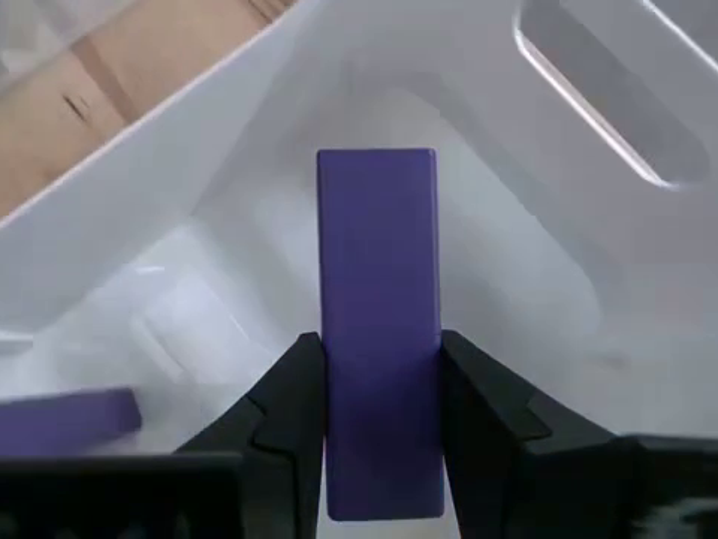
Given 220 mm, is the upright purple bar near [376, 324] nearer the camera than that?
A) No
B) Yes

B) Yes

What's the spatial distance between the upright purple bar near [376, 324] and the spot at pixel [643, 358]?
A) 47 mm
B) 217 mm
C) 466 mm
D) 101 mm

D) 101 mm

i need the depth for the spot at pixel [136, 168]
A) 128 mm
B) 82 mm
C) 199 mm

A) 128 mm

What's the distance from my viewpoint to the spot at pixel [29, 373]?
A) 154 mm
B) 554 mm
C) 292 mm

A) 154 mm

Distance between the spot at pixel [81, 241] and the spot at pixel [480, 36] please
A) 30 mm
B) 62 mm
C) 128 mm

C) 128 mm

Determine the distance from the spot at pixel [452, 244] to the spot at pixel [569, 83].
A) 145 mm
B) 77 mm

B) 77 mm

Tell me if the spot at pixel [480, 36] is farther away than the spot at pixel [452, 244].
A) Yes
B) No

B) No

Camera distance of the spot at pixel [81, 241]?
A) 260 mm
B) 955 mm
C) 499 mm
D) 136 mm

D) 136 mm

